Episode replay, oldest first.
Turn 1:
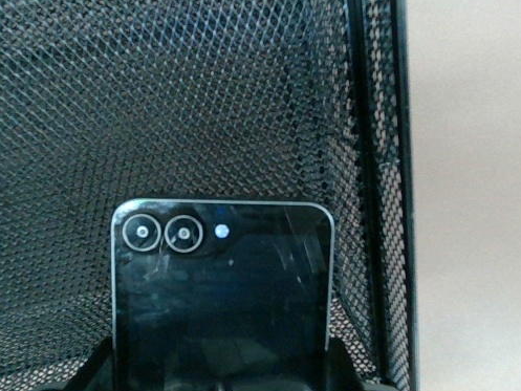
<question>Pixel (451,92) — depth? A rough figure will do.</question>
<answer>11 inches.</answer>
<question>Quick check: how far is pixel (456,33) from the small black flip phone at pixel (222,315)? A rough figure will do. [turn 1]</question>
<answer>9 inches.</answer>
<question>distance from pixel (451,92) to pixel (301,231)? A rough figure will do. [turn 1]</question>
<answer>8 inches.</answer>
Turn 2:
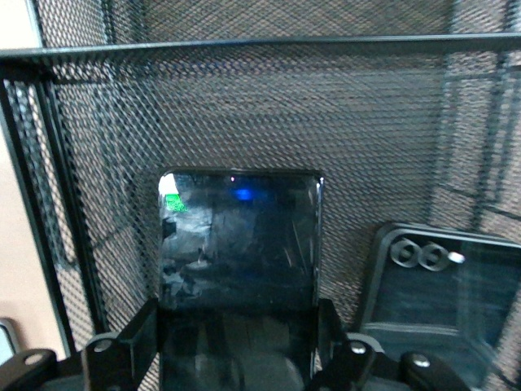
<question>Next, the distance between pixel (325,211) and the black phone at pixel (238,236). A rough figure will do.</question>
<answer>6 inches.</answer>
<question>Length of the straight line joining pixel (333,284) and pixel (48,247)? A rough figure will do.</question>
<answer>9 inches.</answer>
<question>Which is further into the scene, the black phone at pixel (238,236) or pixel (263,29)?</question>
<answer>Pixel (263,29).</answer>
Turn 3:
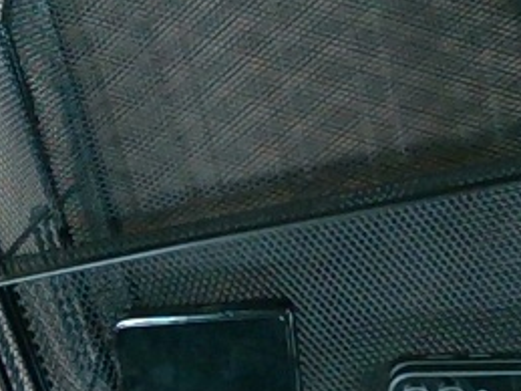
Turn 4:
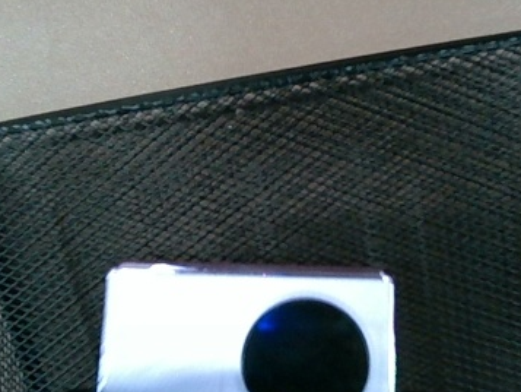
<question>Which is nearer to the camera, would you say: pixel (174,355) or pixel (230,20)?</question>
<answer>Pixel (174,355).</answer>
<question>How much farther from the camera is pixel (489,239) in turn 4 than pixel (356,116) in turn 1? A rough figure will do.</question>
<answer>3 inches.</answer>
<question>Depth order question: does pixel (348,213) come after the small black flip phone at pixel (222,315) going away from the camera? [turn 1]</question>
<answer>Yes.</answer>
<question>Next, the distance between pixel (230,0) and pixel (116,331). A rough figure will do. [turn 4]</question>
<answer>5 inches.</answer>
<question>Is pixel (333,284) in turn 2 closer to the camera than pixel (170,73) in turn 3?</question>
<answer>Yes.</answer>
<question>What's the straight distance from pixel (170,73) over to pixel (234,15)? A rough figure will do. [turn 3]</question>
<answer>2 inches.</answer>
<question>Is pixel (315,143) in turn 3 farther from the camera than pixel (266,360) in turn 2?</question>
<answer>Yes.</answer>
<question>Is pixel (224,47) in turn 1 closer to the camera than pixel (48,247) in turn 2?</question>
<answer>No.</answer>
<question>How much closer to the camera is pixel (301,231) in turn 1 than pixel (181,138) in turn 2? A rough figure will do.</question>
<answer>5 inches.</answer>
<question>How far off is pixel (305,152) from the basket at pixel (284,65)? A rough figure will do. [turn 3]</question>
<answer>2 inches.</answer>
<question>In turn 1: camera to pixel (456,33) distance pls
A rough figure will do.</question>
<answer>10 inches.</answer>
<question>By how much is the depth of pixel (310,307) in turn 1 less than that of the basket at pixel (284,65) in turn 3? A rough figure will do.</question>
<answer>11 inches.</answer>
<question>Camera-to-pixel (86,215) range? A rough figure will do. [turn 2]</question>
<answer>6 inches.</answer>
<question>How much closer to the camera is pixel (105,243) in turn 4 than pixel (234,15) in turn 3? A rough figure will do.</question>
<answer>7 inches.</answer>
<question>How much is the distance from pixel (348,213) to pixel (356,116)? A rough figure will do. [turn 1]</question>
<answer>2 inches.</answer>
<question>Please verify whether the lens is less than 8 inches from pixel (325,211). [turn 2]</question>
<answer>No.</answer>
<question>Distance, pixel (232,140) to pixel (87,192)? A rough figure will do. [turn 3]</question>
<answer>3 inches.</answer>
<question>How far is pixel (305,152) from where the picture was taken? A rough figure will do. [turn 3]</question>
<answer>16 inches.</answer>
